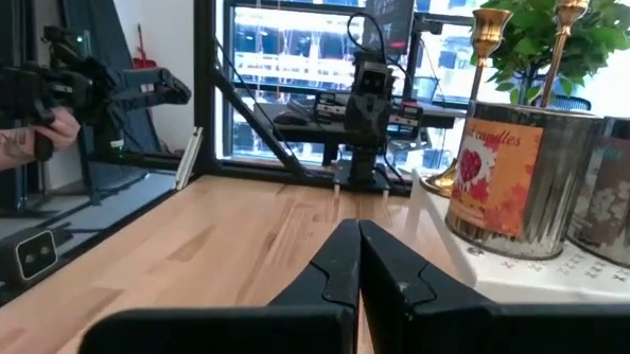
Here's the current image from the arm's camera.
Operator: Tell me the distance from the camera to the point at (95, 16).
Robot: 2.600 meters.
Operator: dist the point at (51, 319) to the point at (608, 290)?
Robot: My estimate is 0.452 meters.
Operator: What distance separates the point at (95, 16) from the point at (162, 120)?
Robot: I'd say 1.113 meters.
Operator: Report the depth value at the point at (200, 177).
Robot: Around 0.772 meters.
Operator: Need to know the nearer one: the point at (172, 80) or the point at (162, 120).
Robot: Should be the point at (172, 80).
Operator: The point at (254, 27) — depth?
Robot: The point at (254, 27) sits about 3.412 meters away.
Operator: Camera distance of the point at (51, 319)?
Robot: It's about 0.343 meters away.
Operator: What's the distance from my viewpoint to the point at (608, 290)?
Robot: It's about 0.176 meters away.
